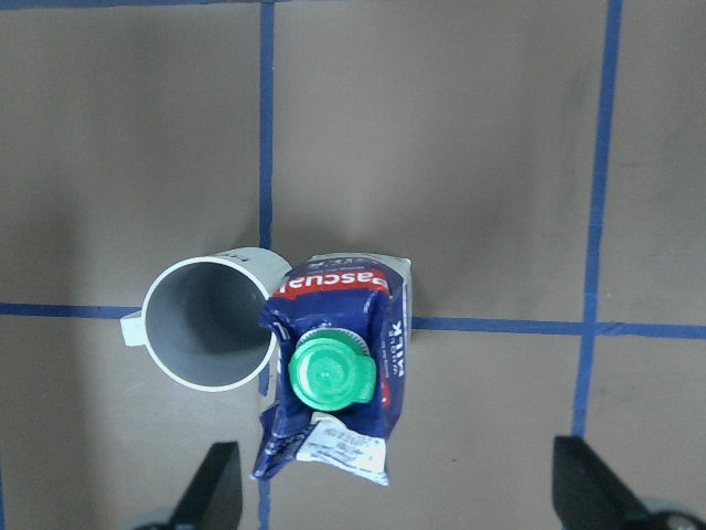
Before I pick it up, is the green cap wider than 70 millimetres?
(a) No
(b) Yes
(a)

